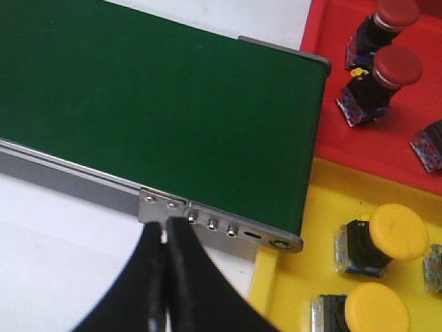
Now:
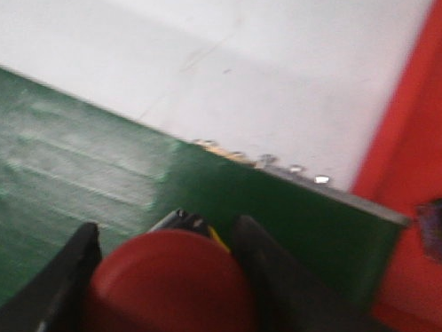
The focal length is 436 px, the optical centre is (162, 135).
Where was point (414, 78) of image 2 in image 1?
[310, 22]
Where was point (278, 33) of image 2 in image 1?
[230, 16]
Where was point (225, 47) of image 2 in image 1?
[199, 23]
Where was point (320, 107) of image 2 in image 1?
hidden
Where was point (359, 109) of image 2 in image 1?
hidden
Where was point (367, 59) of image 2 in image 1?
[283, 28]
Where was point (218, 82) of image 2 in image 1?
hidden
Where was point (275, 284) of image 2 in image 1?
on the gripper
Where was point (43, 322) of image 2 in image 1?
on the gripper
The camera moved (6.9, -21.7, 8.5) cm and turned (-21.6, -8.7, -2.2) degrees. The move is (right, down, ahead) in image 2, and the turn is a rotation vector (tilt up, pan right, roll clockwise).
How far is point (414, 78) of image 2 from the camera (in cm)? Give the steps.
Same point in image 1: (310, 22)
Lens distortion: small
Corrected for the turn = (310, 22) rotated by (21.6, 8.7, 2.2) degrees = (439, -193)
Disparity in y = -193 - 78 = -271 px
Pixels from centre = -193 - 135 = -328 px
Depth = (focal length * move down - pixels from centre * move ahead) / disparity = (436 * (-21.7) - (-328) * 8.5) / (-271) = (-9461.2 - (-2788)) / (-271) = -6673.2 / (-271) = 24.6 cm
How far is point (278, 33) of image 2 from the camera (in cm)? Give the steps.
Same point in image 1: (230, 16)
Lens distortion: small
Corrected for the turn = (230, 16) rotated by (21.6, 8.7, 2.2) degrees = (333, -198)
Disparity in y = -198 - 33 = -231 px
Pixels from centre = -198 - 135 = -333 px
Depth = (focal length * move down - pixels from centre * move ahead) / disparity = (436 * (-21.7) - (-333) * 8.5) / (-231) = (-9461.2 - (-2830.5)) / (-231) = -6630.7 / (-231) = 28.7 cm
